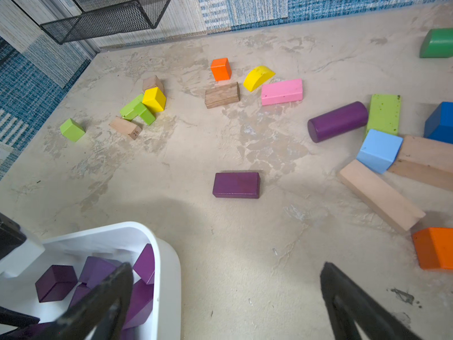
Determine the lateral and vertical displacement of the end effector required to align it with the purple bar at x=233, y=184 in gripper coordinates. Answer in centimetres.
To center the purple bar at x=233, y=184 on the tool axis, the gripper moves 0.6 centimetres right and 4.0 centimetres down.

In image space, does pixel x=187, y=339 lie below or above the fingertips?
Pixel x=187, y=339 appears below the fingertips in the image.

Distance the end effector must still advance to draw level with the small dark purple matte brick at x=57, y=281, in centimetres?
I'd say 9.4 centimetres.

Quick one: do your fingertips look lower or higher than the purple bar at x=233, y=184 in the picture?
In the picture, the fingertips appear lower than the purple bar at x=233, y=184.

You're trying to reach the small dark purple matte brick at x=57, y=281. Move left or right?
left

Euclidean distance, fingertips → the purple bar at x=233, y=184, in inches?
The fingertips are 6.1 inches from the purple bar at x=233, y=184.

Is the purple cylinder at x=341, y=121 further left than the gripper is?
No.

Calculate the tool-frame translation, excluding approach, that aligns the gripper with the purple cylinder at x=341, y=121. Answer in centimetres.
The sideways and vertical offset from the gripper's axis to the purple cylinder at x=341, y=121 is 13.4 centimetres right and 3.4 centimetres up.

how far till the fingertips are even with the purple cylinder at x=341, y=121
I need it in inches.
Still 6.5 inches.

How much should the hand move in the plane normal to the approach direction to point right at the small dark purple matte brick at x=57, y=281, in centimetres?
The alignment correction needed for the small dark purple matte brick at x=57, y=281 in the gripper's own frame is 21.8 centimetres left and 14.1 centimetres down.

